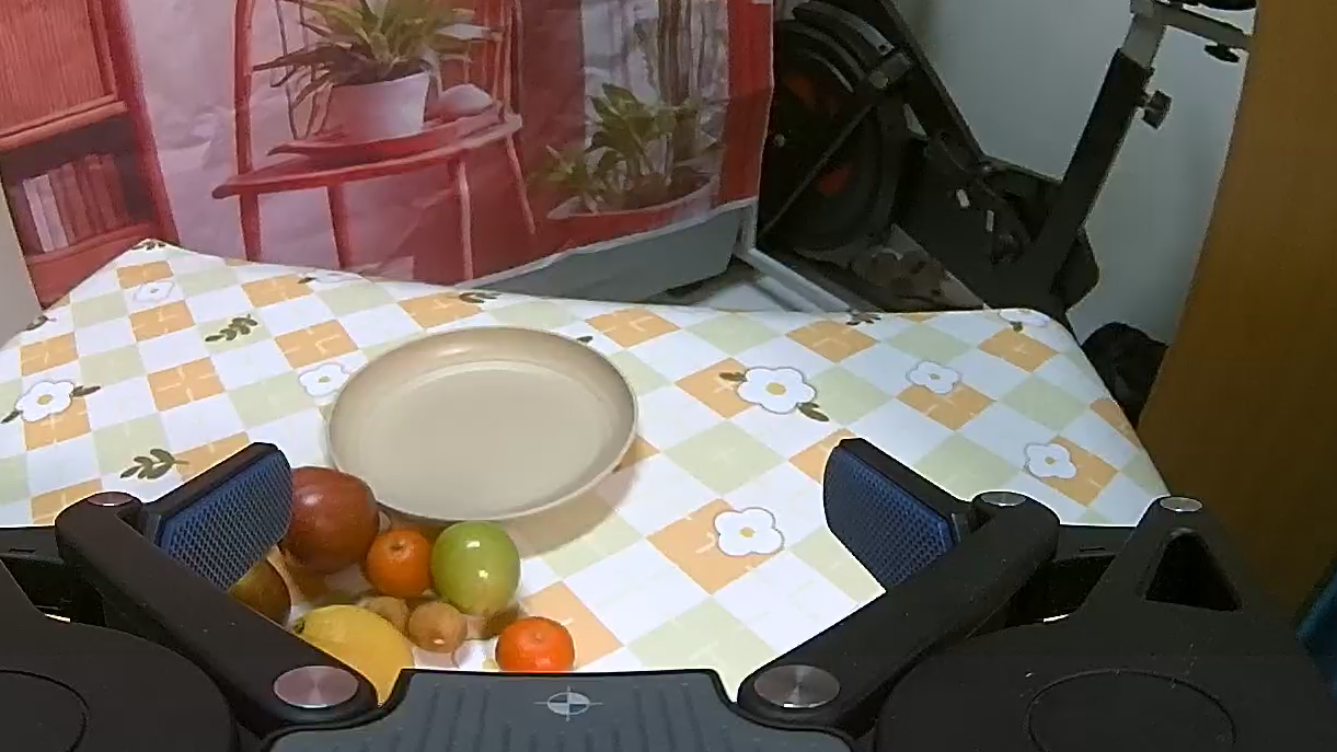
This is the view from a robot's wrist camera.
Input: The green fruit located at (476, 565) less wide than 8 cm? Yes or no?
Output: Yes
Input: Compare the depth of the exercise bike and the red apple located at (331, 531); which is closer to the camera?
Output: red apple
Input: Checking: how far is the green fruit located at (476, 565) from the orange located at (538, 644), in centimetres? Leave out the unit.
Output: 5.3
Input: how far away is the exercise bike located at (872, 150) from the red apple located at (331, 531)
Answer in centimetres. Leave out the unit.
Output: 124.4
